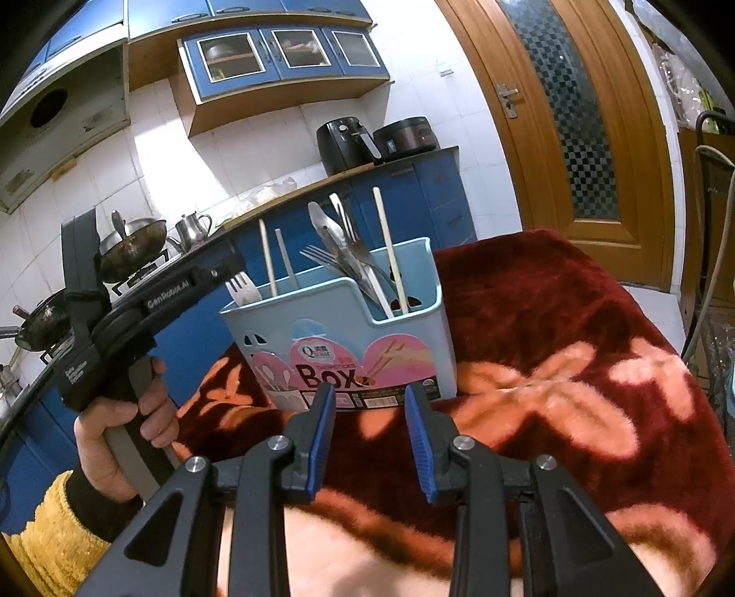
### Need to know the nearer one: the wok near (133, 243) or the red floral blanket near (551, 367).
Between the wok near (133, 243) and the red floral blanket near (551, 367), the lens is nearest to the red floral blanket.

### How much distance separates the camera from the white plastic fork near (243, 286) in cm?
Seen from the camera, the white plastic fork near (243, 286) lies at a depth of 26.0 cm.

### Quick one: depth of the light blue utensil box near (348, 331) in cm?
The depth of the light blue utensil box near (348, 331) is 19.4 cm.

